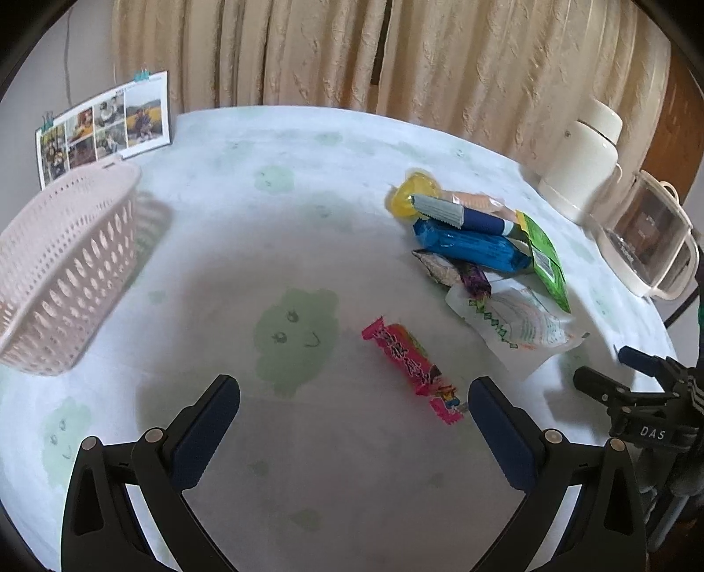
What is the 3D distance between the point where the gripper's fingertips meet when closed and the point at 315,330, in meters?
0.034

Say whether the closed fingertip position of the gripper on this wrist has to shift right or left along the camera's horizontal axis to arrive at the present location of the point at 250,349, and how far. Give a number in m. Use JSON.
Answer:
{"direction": "left", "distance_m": 0.055}

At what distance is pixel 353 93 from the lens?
65.5cm

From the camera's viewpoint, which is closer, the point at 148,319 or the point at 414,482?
the point at 414,482

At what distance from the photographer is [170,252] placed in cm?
17.3

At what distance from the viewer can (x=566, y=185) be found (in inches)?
13.28

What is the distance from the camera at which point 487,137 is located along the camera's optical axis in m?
0.801

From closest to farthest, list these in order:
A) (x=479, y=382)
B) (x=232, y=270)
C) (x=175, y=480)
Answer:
(x=175, y=480) → (x=479, y=382) → (x=232, y=270)

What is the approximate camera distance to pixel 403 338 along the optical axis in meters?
0.139

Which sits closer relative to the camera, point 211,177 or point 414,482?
point 414,482

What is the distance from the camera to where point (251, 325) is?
147 mm

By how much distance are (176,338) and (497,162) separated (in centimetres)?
56.8

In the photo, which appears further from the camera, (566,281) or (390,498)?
(566,281)

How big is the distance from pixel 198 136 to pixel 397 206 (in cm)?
36.5

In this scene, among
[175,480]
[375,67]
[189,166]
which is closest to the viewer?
[175,480]

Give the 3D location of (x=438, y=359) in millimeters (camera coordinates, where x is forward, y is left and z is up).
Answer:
(151, -50, -36)

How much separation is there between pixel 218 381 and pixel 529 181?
1.974ft

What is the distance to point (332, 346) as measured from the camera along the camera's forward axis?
5.79 inches

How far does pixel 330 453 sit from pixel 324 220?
0.176 metres

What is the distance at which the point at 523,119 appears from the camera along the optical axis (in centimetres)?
64.8

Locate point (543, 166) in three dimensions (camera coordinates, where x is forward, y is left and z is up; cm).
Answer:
(80.9, -78.2, 53.6)

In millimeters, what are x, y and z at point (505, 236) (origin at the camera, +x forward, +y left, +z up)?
(212, -138, 56)

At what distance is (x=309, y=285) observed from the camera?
17.2 centimetres

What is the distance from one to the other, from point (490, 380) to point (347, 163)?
294 millimetres

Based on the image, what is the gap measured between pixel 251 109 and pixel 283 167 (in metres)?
0.229

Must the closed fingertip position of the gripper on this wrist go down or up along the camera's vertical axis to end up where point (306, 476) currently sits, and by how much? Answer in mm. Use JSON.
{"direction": "down", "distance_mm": 46}

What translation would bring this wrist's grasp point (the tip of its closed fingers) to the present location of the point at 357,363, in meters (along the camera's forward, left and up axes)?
(0.012, -0.003, 0.000)
